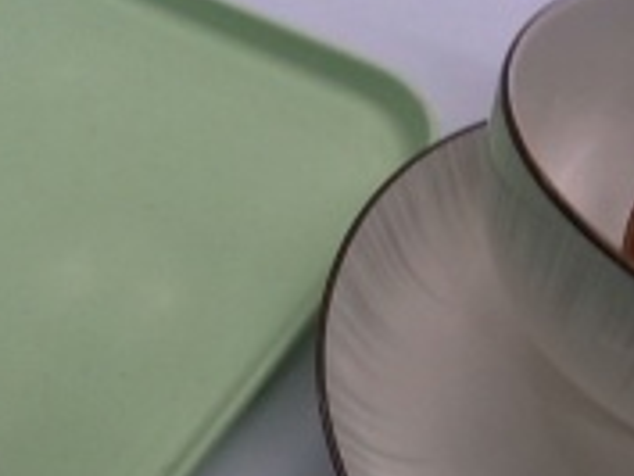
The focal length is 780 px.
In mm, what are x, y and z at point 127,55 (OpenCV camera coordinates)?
(-64, -61, 264)

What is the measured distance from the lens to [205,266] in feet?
0.674

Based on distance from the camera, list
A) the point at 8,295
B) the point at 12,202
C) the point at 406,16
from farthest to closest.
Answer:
the point at 406,16, the point at 12,202, the point at 8,295

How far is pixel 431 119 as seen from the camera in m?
0.237

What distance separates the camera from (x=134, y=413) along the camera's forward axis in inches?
6.85

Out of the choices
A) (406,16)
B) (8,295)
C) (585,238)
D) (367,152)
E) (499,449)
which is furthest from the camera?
(406,16)

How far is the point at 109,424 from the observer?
0.565ft

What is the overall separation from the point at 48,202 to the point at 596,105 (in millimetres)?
147

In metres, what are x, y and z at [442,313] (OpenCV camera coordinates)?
(0.030, 0.018, 0.189)

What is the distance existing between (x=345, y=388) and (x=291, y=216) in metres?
0.073

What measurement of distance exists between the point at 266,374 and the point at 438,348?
0.041m

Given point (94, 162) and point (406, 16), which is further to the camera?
point (406, 16)

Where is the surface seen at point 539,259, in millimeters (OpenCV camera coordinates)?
(39, 4, 138)

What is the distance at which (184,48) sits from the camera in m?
0.269

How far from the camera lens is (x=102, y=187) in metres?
0.222

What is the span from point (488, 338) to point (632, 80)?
0.238 feet

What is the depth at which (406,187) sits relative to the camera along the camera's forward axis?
0.193m

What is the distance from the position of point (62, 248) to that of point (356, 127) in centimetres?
9.9

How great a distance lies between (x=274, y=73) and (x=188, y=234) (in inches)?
3.02

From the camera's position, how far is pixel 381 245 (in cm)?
18.4

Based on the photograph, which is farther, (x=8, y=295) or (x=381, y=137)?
(x=381, y=137)

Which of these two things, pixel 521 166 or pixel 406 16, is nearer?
pixel 521 166

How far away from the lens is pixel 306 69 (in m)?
0.263
